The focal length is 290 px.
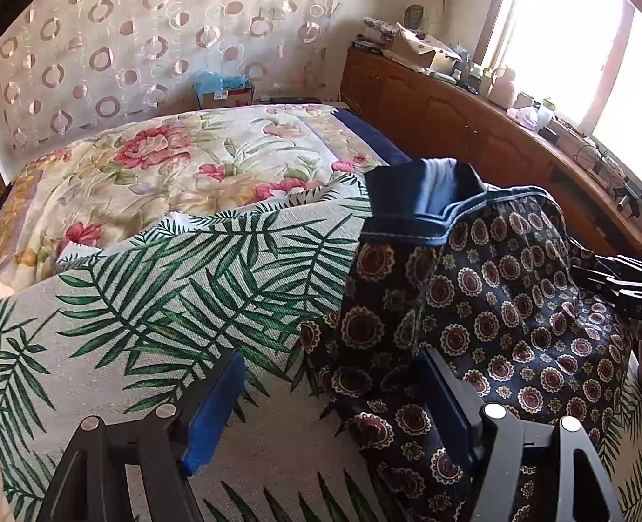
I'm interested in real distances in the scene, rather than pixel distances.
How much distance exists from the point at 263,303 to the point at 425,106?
1447mm

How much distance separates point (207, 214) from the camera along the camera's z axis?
21.10 inches

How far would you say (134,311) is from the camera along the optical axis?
12.3 centimetres

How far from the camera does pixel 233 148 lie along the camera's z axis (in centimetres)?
73.8

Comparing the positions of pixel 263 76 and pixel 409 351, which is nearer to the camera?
pixel 409 351

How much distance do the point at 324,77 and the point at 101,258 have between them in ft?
6.20

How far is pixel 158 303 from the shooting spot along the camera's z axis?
0.421ft

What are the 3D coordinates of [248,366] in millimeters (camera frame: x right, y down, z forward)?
(-32, 45, 117)

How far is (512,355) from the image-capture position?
12.5 centimetres

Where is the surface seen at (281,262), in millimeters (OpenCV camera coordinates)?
(-22, 1, 158)

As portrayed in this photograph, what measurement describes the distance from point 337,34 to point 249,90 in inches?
28.11

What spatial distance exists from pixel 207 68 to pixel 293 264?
1.67 meters

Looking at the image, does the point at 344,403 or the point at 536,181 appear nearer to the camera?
the point at 344,403

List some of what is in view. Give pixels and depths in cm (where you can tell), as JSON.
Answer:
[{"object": "palm-leaf cloth", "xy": [174, 294], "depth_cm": 13.4}, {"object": "plain blue waistband", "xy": [411, 196]}, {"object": "floral quilt", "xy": [174, 164], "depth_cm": 65.1}, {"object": "dark navy garment", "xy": [499, 294], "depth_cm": 13.9}]

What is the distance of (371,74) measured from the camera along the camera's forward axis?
4.723ft

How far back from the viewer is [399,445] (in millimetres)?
86

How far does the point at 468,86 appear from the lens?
44.37 inches

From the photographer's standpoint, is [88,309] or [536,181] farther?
[536,181]
